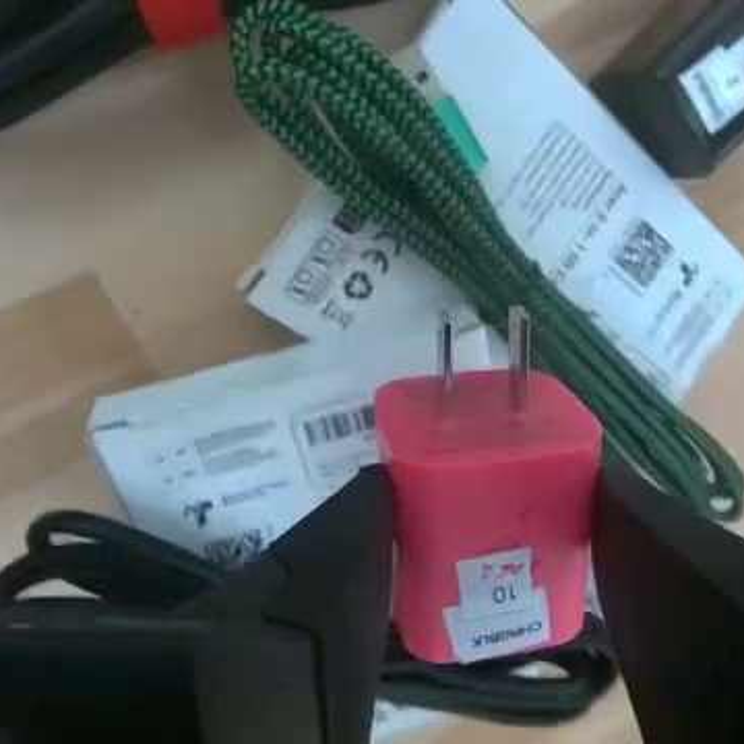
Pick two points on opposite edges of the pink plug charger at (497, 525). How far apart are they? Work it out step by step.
Real span ≈ 4.6 cm
Edge pixels: (483, 373), (509, 653)
Apparent span = √((509 − 483)² + (653 − 373)²) = 281 px
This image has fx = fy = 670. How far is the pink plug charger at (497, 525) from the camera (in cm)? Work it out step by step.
Distance from the camera = focal length × real span / apparent span = 670 × 4.6 / 281 = 11.0 cm
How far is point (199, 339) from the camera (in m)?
0.157
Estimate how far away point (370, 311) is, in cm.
15.2
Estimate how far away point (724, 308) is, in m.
0.183
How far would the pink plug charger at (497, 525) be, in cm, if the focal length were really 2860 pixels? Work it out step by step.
Distance from the camera = focal length × real span / apparent span = 2860 × 4.6 / 281 = 46.8 cm
